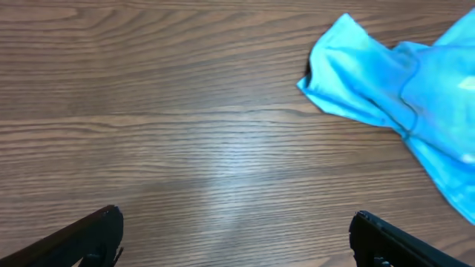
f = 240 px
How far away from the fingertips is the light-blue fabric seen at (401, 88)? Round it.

From the fingertips, the distance to the light-blue fabric comes to 29 cm.

